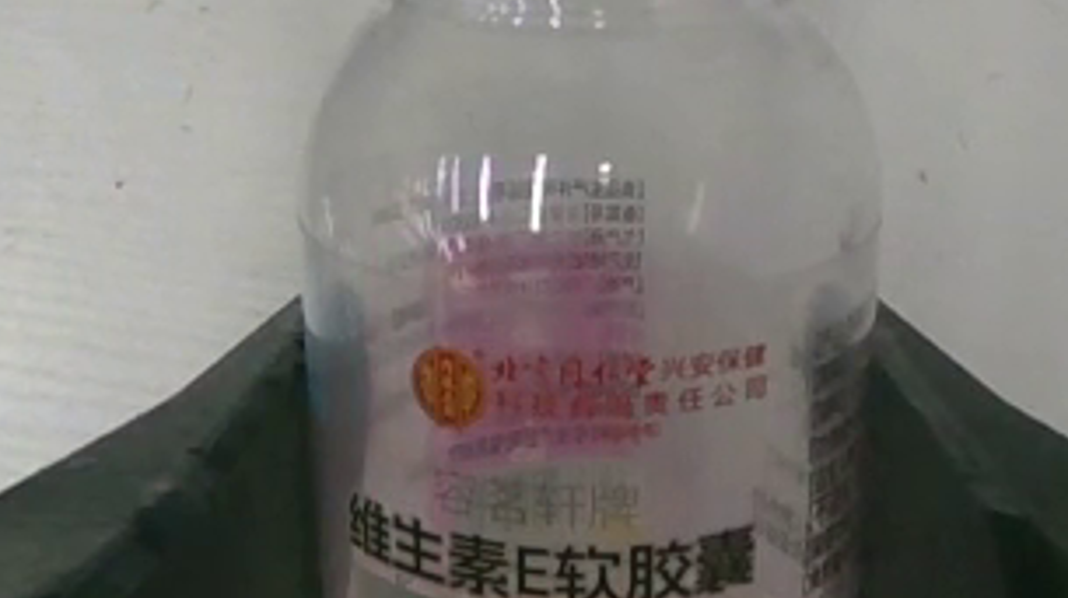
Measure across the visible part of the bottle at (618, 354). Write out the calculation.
True size ~ 4.6 cm
Opposite edges: (309, 354), (863, 354)
Apparent size = 863 - 309 = 554 px
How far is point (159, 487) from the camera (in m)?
0.091
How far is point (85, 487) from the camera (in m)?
0.092
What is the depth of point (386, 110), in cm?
10.3
